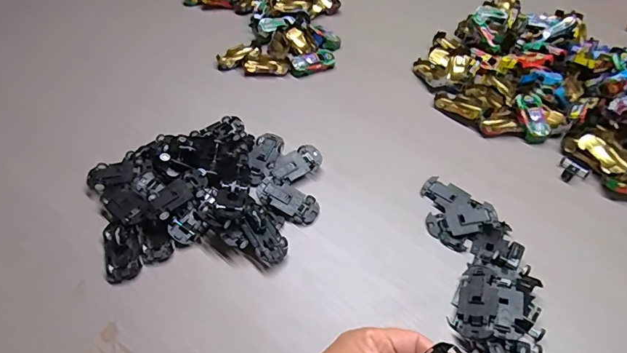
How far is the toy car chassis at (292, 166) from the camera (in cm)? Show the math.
Endpoints: (269, 175), (320, 151)
Physical size: about 6.0 cm
Size in the image = sqrt((320 - 269)^2 + (175 - 151)^2) = 56 px
Focal length: about 410 px
Depth = focal length * physical size / size in the image = 410 * 6.0 / 56 = 43.9 cm
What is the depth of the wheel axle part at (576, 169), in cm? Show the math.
Endpoints: (559, 161), (586, 178)
Physical size: about 3.5 cm
Size in the image = sqrt((586 - 559)^2 + (178 - 161)^2) = 32 px
Depth = focal length * physical size / size in the image = 410 * 3.5 / 32 = 44.8 cm
